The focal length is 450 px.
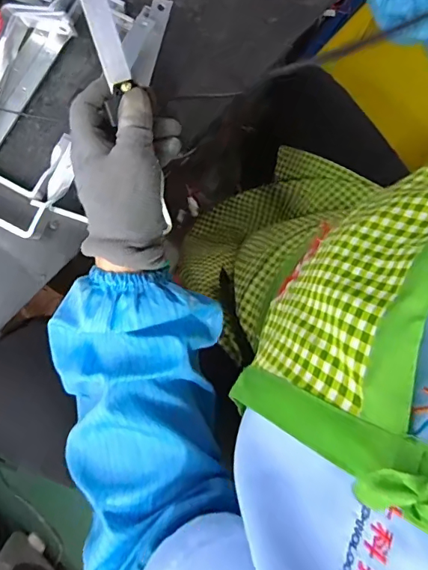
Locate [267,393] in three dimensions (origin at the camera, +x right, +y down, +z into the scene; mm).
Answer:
(26, 54, 286)

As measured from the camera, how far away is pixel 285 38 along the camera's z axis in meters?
0.461

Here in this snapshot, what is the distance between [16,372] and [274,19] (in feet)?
3.830

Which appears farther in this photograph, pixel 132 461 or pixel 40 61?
pixel 40 61

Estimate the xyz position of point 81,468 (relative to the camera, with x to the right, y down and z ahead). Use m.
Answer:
(-0.094, 0.116, 0.338)

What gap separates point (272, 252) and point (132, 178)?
0.260 meters

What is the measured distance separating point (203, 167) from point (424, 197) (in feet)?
2.646

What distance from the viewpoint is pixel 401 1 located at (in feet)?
0.989

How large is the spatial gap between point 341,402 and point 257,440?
0.190 ft

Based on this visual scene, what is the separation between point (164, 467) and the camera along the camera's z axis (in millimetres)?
326

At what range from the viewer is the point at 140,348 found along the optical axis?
0.322m

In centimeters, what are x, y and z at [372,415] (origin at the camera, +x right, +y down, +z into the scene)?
(6.6, 5.0, 23.0)

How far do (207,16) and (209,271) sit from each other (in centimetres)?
34.4

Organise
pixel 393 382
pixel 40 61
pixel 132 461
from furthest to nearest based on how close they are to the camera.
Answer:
pixel 40 61 > pixel 132 461 > pixel 393 382

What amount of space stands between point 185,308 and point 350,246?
4.49 inches

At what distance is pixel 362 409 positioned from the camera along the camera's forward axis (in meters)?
0.235

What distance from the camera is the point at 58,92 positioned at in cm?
42.6

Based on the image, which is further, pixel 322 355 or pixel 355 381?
pixel 322 355

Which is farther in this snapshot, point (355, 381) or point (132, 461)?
point (132, 461)

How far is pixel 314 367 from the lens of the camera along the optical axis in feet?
0.882

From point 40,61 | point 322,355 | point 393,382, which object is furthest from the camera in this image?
point 40,61

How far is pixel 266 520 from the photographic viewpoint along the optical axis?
0.810 feet

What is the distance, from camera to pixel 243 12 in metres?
0.461
